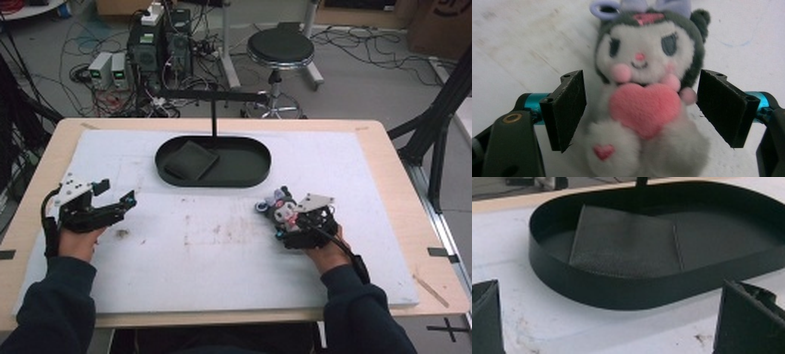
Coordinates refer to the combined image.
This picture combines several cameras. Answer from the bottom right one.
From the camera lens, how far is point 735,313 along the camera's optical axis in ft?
0.34

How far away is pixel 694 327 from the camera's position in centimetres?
25.0

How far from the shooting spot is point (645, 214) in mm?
399

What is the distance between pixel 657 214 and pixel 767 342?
329 mm

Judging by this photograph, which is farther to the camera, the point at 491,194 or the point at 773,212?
the point at 491,194

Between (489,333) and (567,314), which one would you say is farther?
(567,314)

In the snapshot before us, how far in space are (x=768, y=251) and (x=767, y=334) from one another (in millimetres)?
241

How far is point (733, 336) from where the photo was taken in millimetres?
102

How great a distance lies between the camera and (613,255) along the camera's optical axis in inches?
11.68

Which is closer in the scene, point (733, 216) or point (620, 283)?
point (620, 283)

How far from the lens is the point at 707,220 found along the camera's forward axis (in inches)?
16.34

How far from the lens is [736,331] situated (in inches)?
3.99

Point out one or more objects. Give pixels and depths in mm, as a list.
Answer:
- black tray (669,279): 251 mm

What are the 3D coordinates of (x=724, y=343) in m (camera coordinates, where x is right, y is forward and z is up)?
(0.031, 0.111, -0.026)

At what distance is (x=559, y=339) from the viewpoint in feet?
0.71

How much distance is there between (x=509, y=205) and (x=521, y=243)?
0.341 ft

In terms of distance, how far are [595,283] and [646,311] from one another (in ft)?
0.16

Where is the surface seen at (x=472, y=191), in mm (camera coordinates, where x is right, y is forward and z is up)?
(-941, 1941, 451)
